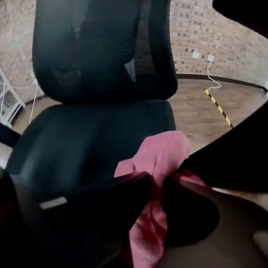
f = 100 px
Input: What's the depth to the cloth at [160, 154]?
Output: About 100 mm.
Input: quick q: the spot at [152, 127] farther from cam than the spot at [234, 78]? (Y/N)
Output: N.
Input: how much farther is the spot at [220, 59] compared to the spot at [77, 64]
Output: About 543 mm.
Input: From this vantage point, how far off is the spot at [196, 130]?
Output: About 680 mm.
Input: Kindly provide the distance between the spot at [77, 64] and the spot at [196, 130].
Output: About 841 mm.
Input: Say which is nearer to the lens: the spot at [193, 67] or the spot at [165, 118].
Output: The spot at [165, 118].
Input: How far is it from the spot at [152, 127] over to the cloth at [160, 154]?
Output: About 98 mm.
